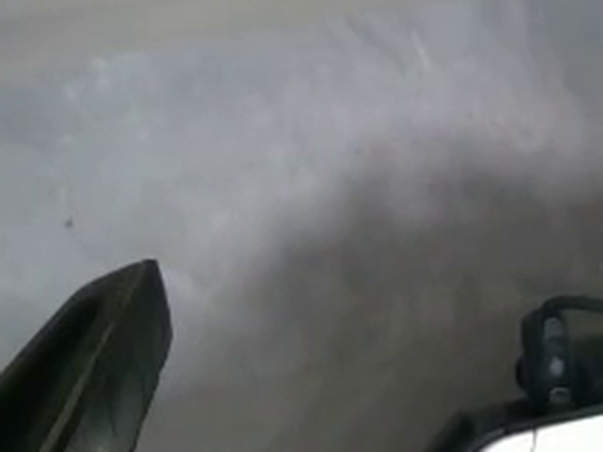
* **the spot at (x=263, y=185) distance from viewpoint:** 66.1 cm
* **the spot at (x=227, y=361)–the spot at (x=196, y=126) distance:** 16.5 cm
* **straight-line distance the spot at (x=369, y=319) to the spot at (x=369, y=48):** 18.9 cm
